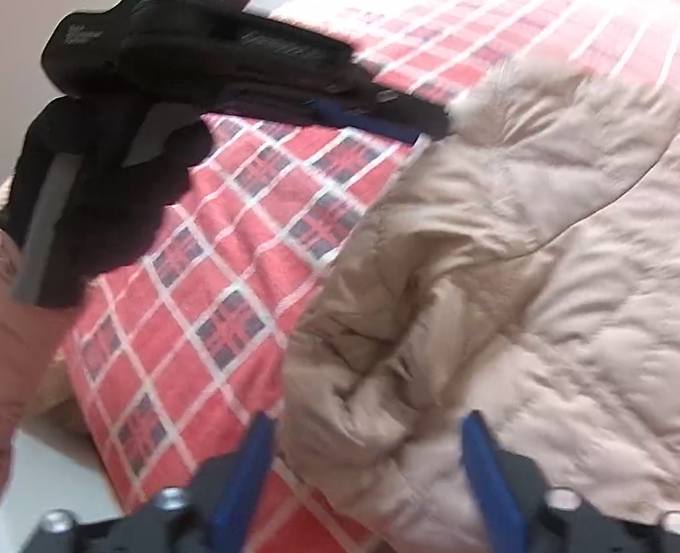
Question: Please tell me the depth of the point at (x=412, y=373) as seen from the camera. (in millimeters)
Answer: Approximately 148 mm

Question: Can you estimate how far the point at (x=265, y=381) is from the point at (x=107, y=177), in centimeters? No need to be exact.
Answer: Approximately 16 cm

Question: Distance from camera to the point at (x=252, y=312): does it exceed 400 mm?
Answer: No

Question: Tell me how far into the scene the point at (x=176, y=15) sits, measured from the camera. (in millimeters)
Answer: Approximately 89 mm

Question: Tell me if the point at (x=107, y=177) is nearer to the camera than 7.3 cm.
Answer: No

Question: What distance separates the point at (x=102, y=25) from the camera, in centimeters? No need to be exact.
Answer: Approximately 9 cm

